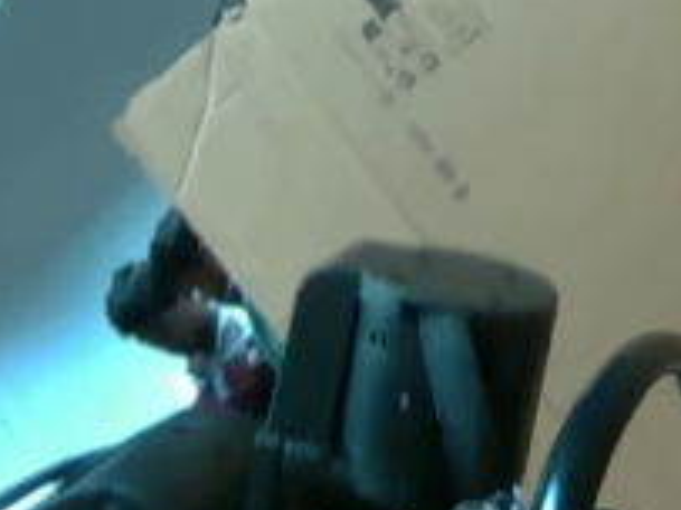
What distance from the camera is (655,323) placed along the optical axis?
971 millimetres

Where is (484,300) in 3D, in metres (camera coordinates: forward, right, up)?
(0.289, 0.039, -0.012)

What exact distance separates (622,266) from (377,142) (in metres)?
0.257

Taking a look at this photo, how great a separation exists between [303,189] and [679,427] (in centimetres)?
41.0

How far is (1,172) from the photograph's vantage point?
479.7 centimetres

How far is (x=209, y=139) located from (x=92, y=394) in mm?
3763

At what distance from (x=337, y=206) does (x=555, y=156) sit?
211 millimetres

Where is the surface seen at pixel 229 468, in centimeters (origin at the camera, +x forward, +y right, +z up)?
(34.7, -3.1, -6.3)

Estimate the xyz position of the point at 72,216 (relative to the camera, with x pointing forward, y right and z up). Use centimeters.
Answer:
(471.3, -104.5, 16.9)

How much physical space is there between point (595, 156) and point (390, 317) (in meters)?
0.729

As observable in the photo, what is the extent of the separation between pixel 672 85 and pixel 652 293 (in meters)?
0.192

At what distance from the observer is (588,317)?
0.994 meters

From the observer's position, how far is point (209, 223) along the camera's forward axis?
1.086 metres

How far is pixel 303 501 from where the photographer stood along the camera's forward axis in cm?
31.1

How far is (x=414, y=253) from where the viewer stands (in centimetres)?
33.1

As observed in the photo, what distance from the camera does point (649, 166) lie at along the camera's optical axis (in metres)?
0.962

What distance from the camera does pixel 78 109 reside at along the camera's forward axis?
4692mm

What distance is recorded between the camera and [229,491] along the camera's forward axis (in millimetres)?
339
